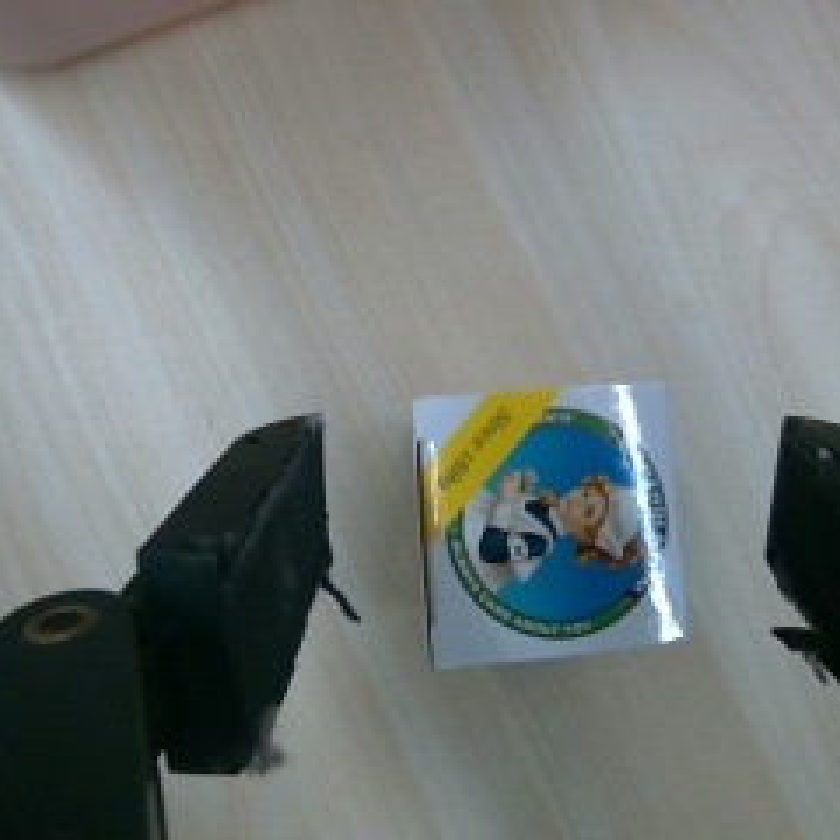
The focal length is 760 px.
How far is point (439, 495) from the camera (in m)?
0.125
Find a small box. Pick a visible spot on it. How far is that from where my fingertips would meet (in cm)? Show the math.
Where the fingertips would meet: at (542, 463), depth ≈ 11.2 cm
Small box: at (551, 565), depth ≈ 12.5 cm
Forward = object depth - fingertip depth = 12.5 - 11.2 = 1.3 cm
Right of the fingertips ≈ 0.3 cm
Down from the fingertips ≈ 1.7 cm
Total distance = √(forward² + right² + down²) = √(1.3² + 0.3² + 1.7²) = 2.2 cm
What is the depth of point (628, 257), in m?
0.197
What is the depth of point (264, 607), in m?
0.079
